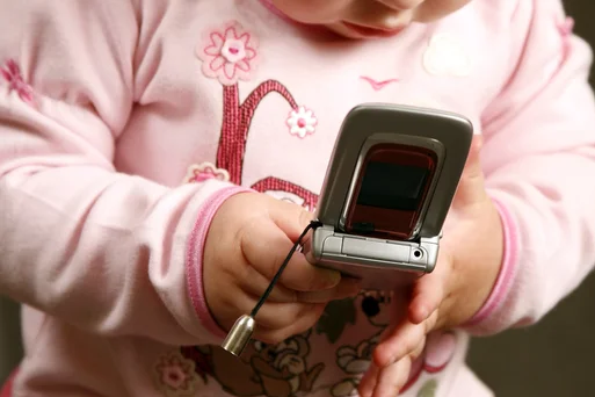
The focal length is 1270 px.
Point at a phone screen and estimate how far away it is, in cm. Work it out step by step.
Pixel: (392, 186)
Endpoints: (360, 188), (426, 182)
Size in pixels = √((426 − 360)² + (188 − 182)²) = 66 px
Actual size ≈ 2.6 cm
Depth = focal length × actual size / size in pixels = 1270 × 2.6 / 66 = 50.0 cm
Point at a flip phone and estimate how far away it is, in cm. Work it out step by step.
Pixel: (390, 192)
Endpoints: (353, 275), (427, 110)
Size in pixels = √((427 − 353)² + (275 − 110)²) = 181 px
Actual size ≈ 7.0 cm
Depth = focal length × actual size / size in pixels = 1270 × 7.0 / 181 = 49.1 cm
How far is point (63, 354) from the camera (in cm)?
68.2
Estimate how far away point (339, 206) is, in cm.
49.4
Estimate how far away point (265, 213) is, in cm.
56.1
